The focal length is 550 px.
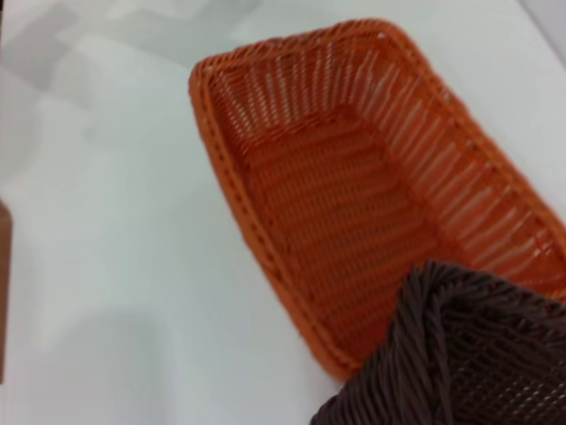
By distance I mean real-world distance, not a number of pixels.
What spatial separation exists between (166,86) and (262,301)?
0.822 feet

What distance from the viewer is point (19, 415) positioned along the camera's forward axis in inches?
14.69

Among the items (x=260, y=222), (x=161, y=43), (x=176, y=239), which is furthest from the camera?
(x=161, y=43)

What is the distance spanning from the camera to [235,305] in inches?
16.79

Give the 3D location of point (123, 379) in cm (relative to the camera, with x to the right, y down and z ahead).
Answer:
(-11.3, 11.8, 39.0)

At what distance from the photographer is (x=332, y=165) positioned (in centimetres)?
49.3

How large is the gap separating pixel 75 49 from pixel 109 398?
36.4 cm

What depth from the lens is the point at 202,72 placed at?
1.426 feet

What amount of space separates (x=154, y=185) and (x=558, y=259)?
0.324 meters

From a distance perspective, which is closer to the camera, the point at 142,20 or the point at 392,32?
the point at 392,32

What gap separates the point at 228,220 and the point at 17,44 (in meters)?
0.306

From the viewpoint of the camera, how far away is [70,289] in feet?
1.396

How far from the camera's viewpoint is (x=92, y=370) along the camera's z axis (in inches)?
15.47

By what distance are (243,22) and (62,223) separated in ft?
0.990

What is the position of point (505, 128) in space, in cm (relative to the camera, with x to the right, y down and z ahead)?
(22.1, -8.3, 54.6)

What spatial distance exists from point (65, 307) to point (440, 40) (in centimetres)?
47.4

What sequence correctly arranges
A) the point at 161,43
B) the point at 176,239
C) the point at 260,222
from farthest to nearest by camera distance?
the point at 161,43 > the point at 176,239 > the point at 260,222

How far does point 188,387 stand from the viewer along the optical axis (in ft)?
1.279

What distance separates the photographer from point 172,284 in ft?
1.421

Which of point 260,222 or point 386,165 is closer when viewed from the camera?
point 260,222

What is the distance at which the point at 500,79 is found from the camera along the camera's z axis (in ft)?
1.923

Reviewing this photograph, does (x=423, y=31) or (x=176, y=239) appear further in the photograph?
(x=423, y=31)

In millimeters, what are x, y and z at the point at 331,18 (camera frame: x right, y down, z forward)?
(55, -220, 624)
